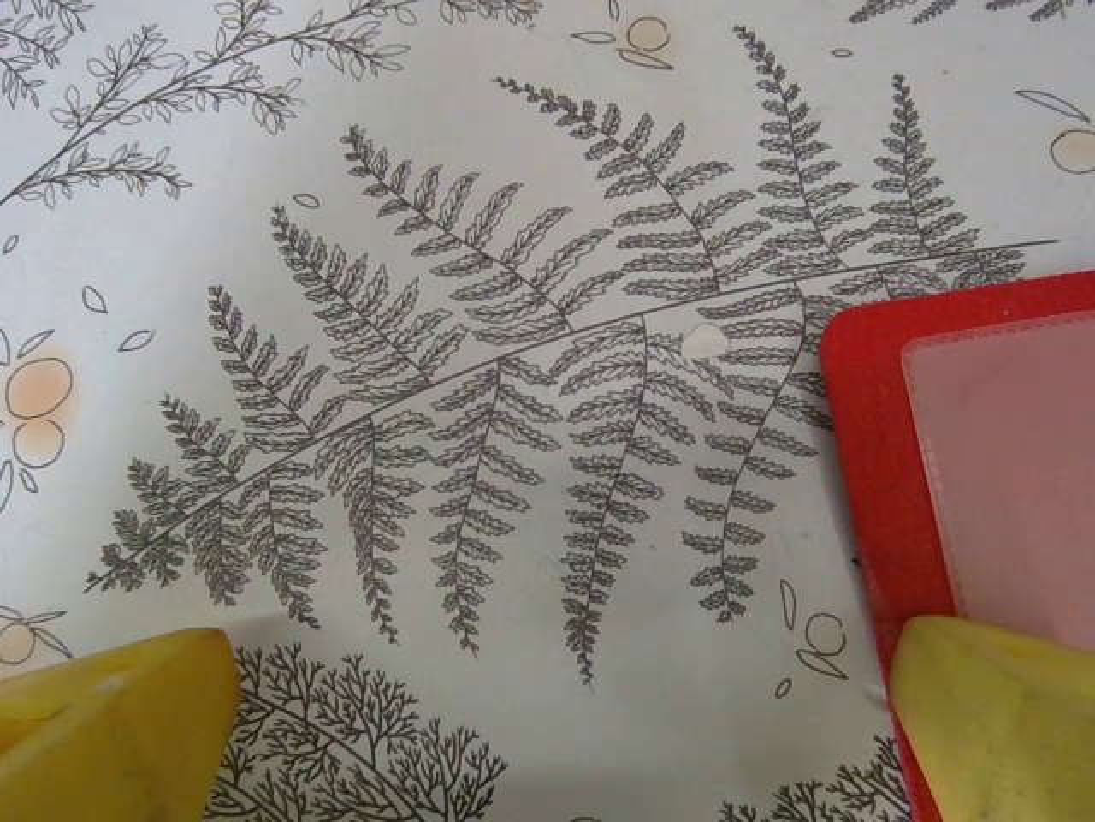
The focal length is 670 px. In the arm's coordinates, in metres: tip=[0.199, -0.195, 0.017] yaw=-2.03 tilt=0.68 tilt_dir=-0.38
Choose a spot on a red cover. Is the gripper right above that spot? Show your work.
Red cover: pixel (864, 341)
Where the gripper would land: (568, 650)
Error right in the picture ≈ 0.045 m
Error up in the picture ≈ 0.045 m
Picture right, in the arm's axes = (cos(yaw), sin(yaw)) = (cos(-2.03), sin(-2.03)) = (-0.443, -0.896)
Picture up, in the arm's axes = (-sin(yaw), cos(yaw)) = (0.896, -0.443)
Move = error right × picture right + error up × picture up = 0.045 × (-0.443, -0.896) + 0.045 × (0.896, -0.443) = (0.020, -0.060) m
Goal = tip + move = (0.199, -0.195) + (0.020, -0.060) = (0.219, -0.255) m
Length of the move = √(0.020² + (-0.060)²) = 0.063 m
Lined up (within 0.02 m)? 0.063 ≥ 0.02, so no
